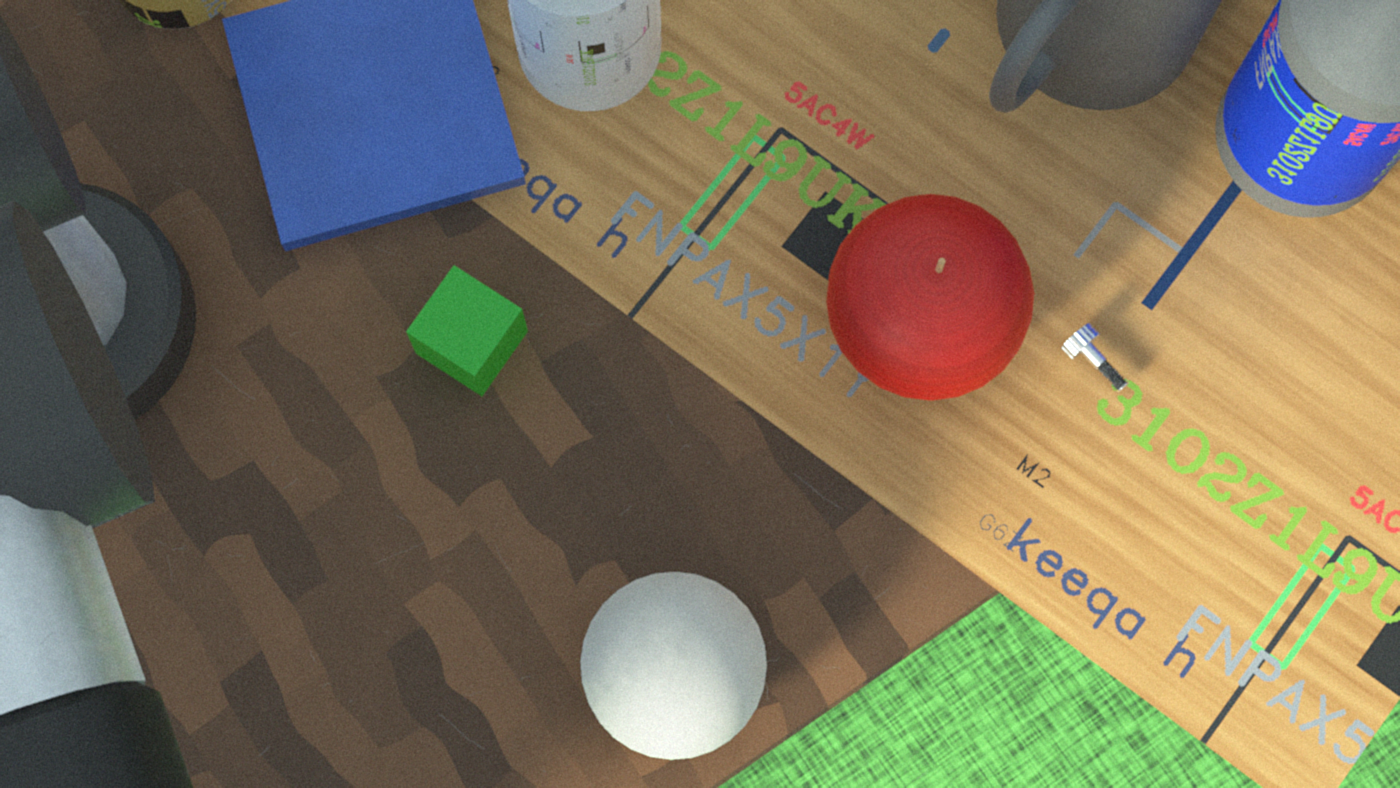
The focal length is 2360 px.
the tile seen at (370,111) depth from viewpoint: 92.3 cm
the surface at (1393,718) distance from viewpoint: 152.0 cm
camera depth of the surface at (574,68): 89.0 cm
the surface at (992,162) to the mug seen at (1095,49) straight line: 7.0 cm
depth at the mug seen at (1095,49): 87.7 cm
